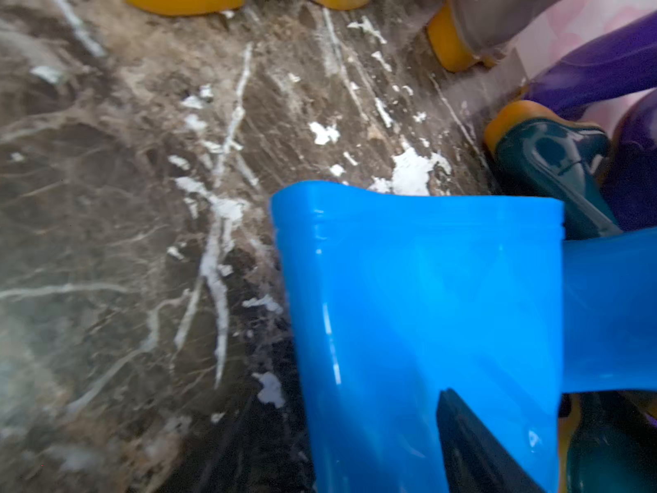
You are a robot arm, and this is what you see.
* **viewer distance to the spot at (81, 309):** 11 centimeters.
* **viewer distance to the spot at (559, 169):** 26 centimeters.
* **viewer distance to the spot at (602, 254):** 15 centimeters.
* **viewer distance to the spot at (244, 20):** 17 centimeters.
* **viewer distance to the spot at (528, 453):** 12 centimeters.
